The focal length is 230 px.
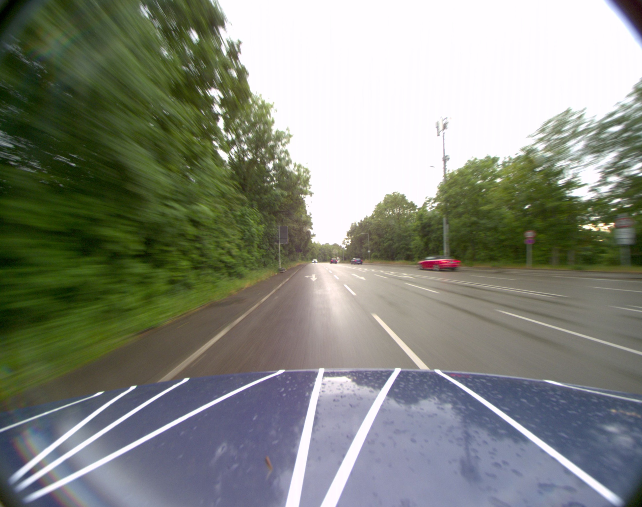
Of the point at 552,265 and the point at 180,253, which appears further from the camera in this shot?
the point at 552,265

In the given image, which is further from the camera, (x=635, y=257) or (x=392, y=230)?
(x=392, y=230)

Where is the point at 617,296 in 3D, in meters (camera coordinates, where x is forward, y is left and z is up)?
(7.49, -9.81, -1.34)

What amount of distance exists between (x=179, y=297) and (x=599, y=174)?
82.5 feet

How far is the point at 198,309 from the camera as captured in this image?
21.0 feet

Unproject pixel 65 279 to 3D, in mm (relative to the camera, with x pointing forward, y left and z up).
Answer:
(3677, 4183, -376)

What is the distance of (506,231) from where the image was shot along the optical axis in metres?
19.6

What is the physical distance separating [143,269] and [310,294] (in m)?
5.74

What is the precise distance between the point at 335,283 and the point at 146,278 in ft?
29.3

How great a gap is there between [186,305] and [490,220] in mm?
27997

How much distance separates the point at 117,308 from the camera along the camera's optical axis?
4.12 metres

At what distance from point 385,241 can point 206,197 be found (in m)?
43.6

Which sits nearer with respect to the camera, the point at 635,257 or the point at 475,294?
the point at 475,294

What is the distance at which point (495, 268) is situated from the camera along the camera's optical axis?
788 inches

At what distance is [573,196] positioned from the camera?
14966 mm

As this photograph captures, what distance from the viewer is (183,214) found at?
6500 mm

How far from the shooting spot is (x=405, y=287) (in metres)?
10.8

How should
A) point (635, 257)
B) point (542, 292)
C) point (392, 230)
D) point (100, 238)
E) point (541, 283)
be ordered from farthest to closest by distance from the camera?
point (392, 230) > point (635, 257) > point (541, 283) > point (542, 292) > point (100, 238)

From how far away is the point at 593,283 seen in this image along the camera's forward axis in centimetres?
1043

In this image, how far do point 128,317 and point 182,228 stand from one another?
276 centimetres

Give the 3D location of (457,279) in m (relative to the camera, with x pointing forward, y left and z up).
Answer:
(13.09, -7.86, -1.38)

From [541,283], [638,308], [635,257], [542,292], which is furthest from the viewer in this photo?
[635,257]

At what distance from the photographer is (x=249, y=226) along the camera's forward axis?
1395 cm
